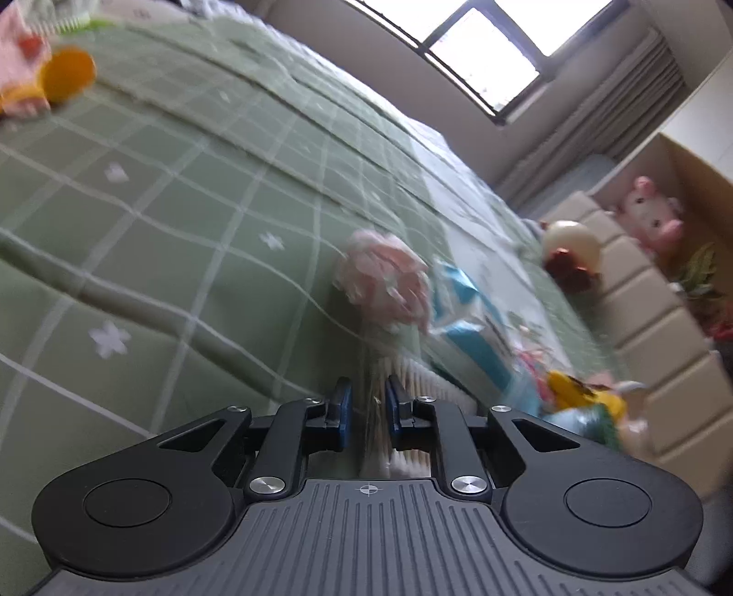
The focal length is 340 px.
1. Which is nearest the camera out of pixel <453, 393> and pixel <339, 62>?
Pixel <453, 393>.
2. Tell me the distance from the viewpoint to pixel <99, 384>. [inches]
Roughly 3.3 inches.
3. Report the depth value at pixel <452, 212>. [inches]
Roughly 21.7 inches.
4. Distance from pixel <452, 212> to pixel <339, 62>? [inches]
Roughly 61.9 inches.
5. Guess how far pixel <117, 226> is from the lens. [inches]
Roughly 4.9 inches.
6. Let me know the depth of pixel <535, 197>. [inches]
Roughly 75.8 inches.
